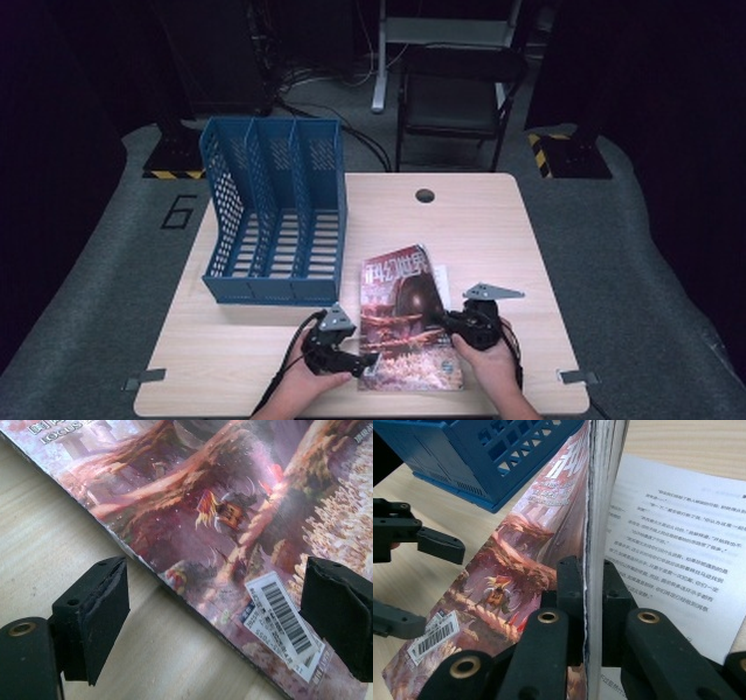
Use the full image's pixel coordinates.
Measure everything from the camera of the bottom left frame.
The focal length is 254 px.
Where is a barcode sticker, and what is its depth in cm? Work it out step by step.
Position in the image: (282, 622)
Edges: (258, 577), (304, 660)
Apparent size = √((304 - 258)² + (660 - 577)²) = 95 px
True size ≈ 4.4 cm
Distance from the camera = focal length × true size / apparent size = 254 × 4.4 / 95 = 11.8 cm
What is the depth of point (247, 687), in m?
0.103
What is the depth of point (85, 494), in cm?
12.3
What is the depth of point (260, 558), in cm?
11.7
